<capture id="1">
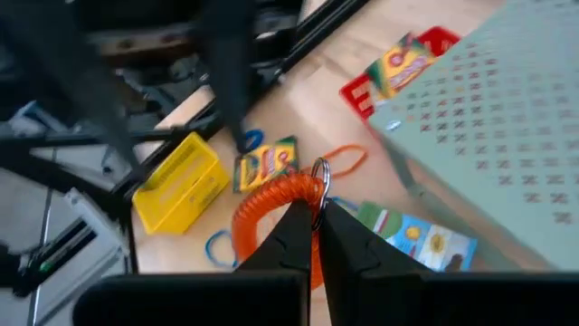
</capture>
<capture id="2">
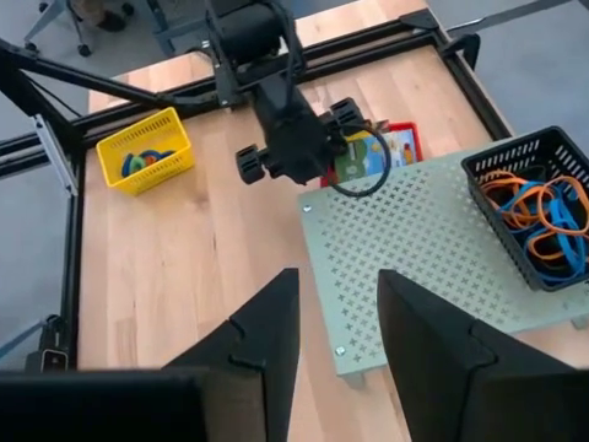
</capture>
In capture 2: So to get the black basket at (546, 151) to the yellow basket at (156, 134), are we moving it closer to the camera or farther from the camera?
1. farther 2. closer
1
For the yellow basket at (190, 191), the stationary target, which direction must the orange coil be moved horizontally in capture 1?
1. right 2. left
2
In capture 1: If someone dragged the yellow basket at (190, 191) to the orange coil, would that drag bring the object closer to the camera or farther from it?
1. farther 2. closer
2
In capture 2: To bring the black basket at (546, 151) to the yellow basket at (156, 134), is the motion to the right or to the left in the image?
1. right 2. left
2
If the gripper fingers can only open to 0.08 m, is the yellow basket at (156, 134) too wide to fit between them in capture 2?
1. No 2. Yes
2
